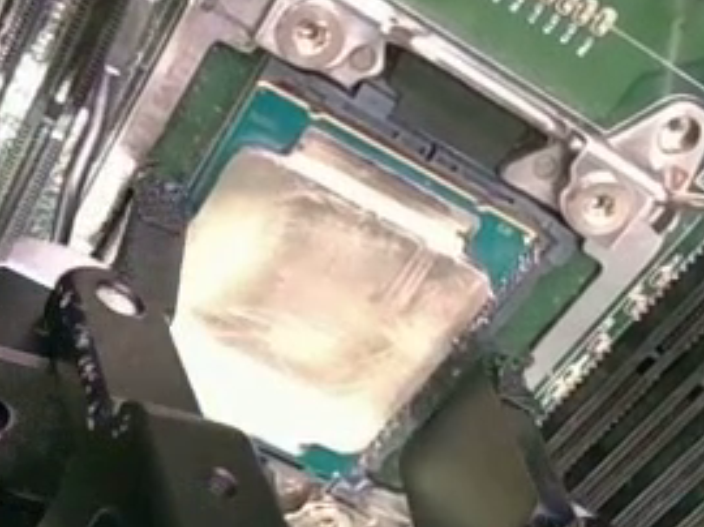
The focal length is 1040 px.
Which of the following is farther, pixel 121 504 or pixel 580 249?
pixel 580 249

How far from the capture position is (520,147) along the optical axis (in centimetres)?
14.7

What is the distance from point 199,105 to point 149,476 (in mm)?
71

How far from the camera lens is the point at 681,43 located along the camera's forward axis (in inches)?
5.60

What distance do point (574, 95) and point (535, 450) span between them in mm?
48

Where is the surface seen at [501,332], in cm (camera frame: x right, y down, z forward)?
(2.3, 1.1, 16.1)

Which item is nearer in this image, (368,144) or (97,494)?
(97,494)

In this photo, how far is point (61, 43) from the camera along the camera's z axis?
0.447 ft

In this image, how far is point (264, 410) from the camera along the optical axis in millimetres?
158

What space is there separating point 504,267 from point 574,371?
26 millimetres

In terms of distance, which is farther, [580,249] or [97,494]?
[580,249]

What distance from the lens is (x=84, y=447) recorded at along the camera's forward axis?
0.095 m

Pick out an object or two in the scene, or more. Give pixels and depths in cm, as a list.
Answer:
- cpu [319, 301]: 15.0 cm

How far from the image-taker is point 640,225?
152 millimetres

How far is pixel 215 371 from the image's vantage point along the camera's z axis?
154 mm

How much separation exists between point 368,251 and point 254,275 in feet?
0.054

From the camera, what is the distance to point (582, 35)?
14.1 cm

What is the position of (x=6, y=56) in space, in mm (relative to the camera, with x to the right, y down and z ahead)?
(-46, -27, 136)
